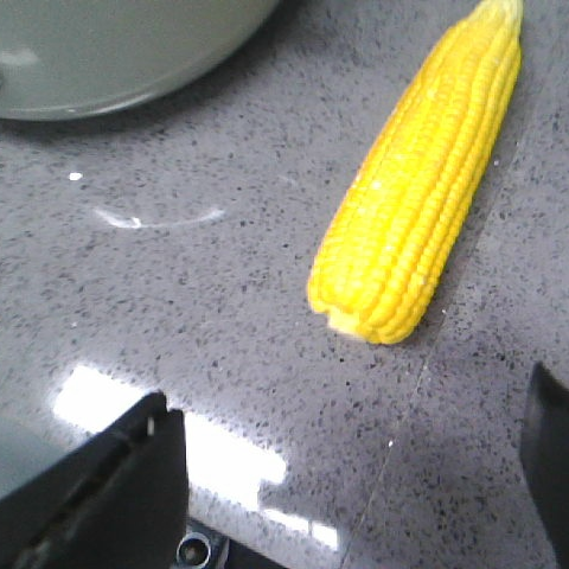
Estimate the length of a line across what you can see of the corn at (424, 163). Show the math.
Real size ≈ 4.7 cm
Edge pixels: (376, 141), (477, 187)
Apparent size = sqrt((477 - 376)^2 + (187 - 141)^2) = 111 px
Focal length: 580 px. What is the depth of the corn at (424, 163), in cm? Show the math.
Distance = focal length * real size / apparent size = 580 * 4.7 / 111 = 24.6 cm
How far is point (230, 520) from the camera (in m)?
0.244
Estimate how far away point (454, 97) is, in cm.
24.7
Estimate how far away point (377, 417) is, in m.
0.253
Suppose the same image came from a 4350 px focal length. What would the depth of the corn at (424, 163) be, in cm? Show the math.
Distance = focal length * real size / apparent size = 4350 * 4.7 / 111 = 184.2 cm
